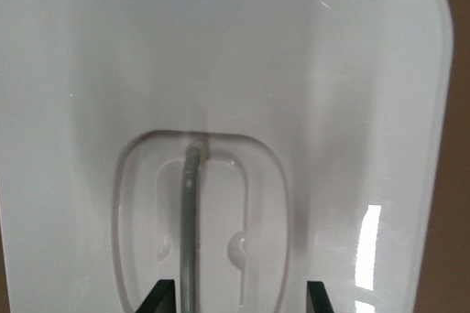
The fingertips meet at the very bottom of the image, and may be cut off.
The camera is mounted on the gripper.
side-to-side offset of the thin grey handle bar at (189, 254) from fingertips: left by 2.9 centimeters
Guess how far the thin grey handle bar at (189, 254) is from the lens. 19.1 centimeters
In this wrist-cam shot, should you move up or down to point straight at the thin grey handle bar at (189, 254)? up
